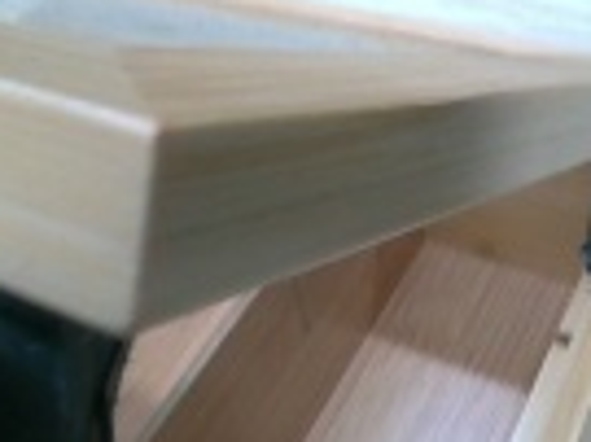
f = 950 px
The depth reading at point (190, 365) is 218 mm.
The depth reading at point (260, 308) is 235 mm.
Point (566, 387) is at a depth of 196 mm.
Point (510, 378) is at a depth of 288 mm.
